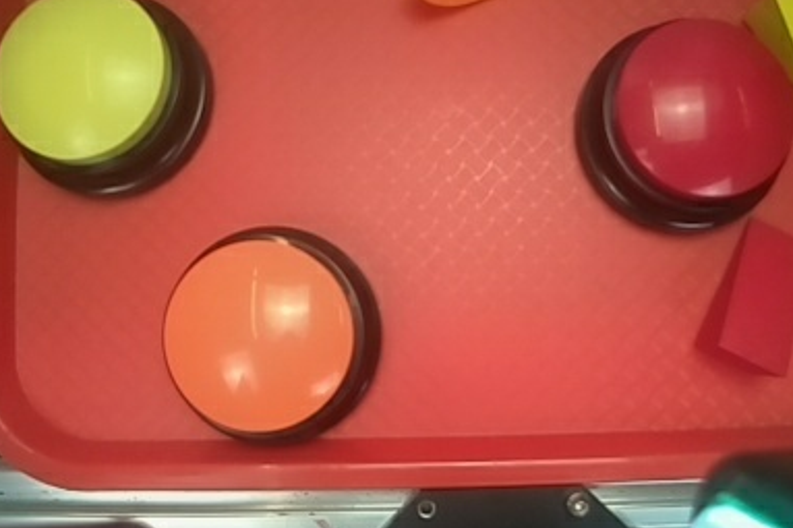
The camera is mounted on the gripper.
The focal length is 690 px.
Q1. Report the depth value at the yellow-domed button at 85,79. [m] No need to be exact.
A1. Approximately 0.26 metres

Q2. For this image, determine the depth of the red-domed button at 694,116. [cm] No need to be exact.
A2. Approximately 26 centimetres

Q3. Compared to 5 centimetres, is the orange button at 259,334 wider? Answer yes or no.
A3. Yes

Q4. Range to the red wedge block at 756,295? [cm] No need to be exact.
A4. Approximately 28 centimetres

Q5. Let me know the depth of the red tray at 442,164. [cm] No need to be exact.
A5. Approximately 29 centimetres

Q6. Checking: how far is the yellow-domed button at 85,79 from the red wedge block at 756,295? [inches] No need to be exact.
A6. Approximately 11 inches

